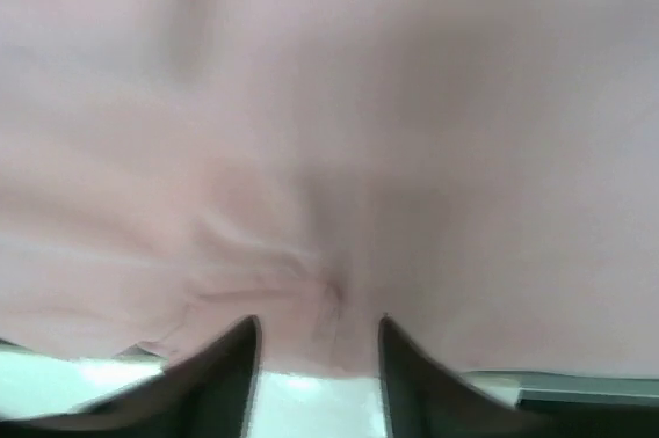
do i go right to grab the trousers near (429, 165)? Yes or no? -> Yes.
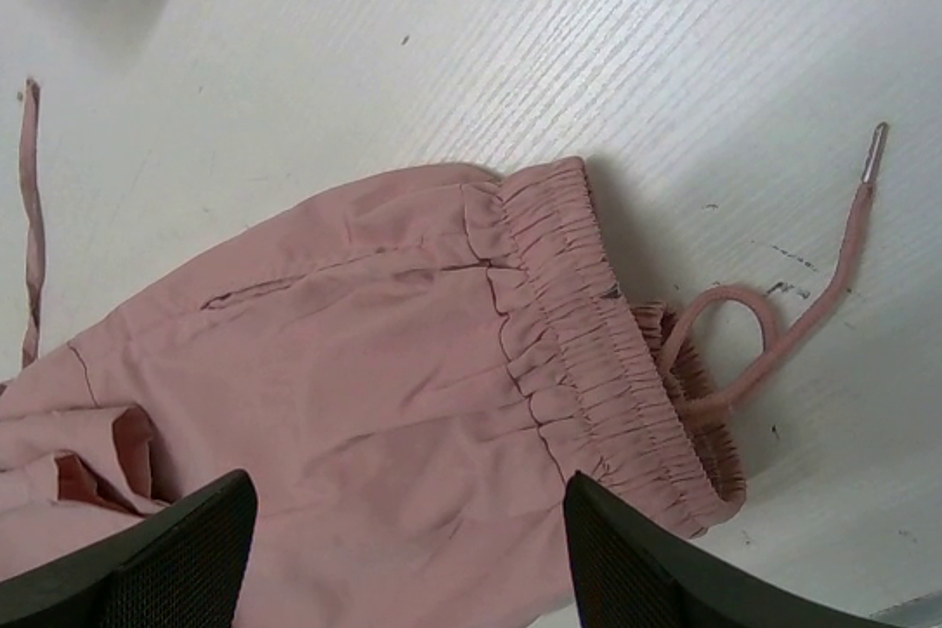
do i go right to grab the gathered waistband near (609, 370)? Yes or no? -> Yes.
